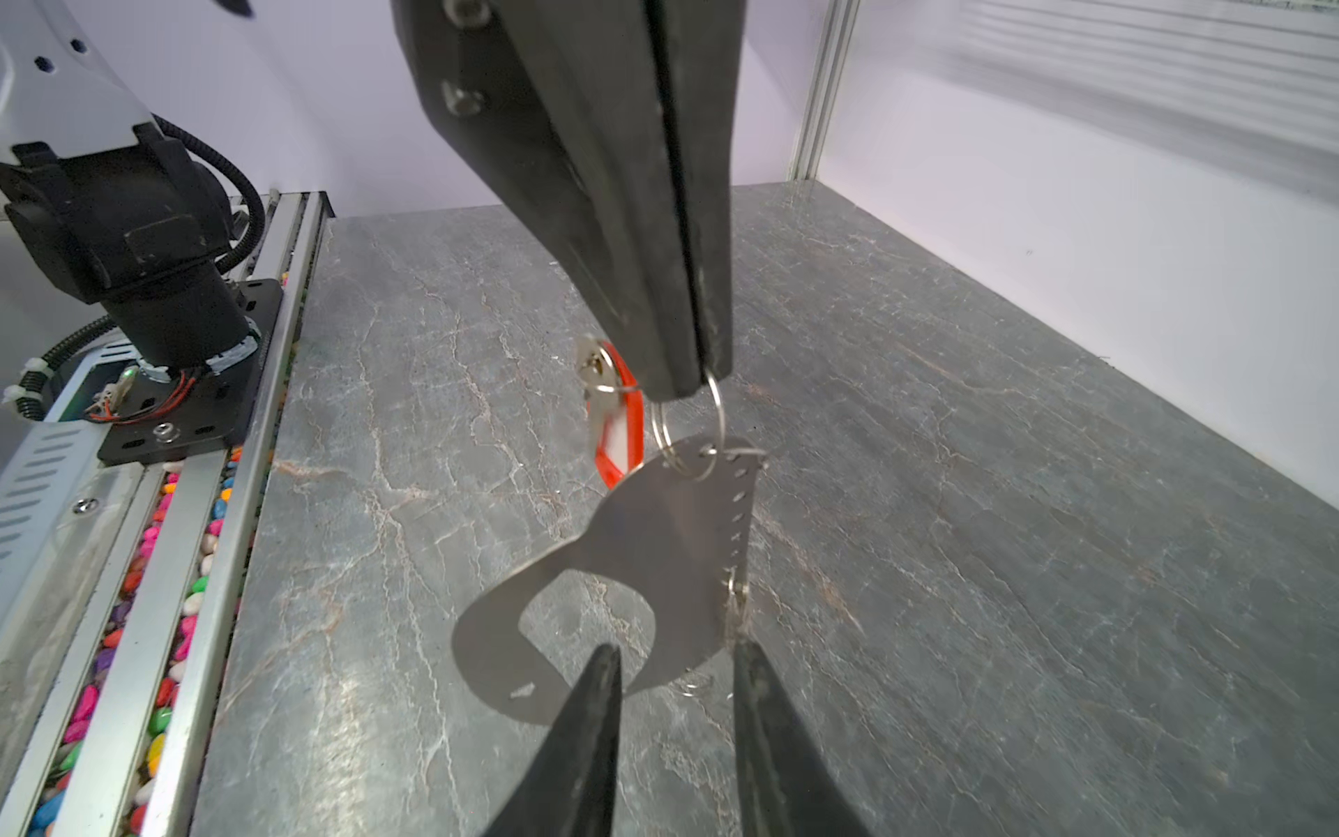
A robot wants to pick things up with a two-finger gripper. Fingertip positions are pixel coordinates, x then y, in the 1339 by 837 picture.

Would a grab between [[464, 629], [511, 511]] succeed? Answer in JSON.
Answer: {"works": false, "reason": "slips"}

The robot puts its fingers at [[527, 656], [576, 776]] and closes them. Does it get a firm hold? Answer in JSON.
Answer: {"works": false, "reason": "finger_hits_object"}

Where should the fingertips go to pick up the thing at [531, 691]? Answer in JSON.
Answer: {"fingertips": [[414, 670], [605, 594]]}

